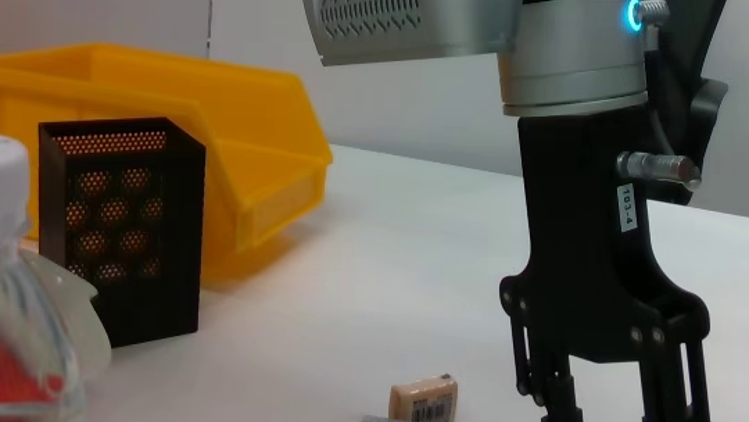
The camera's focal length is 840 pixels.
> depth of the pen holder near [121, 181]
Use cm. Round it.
~43 centimetres
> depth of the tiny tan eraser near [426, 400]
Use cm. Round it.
~40 centimetres
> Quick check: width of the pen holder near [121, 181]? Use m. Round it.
~0.09 metres
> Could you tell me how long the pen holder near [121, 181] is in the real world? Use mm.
~128 millimetres
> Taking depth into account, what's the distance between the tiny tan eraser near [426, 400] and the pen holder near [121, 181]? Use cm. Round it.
~19 centimetres
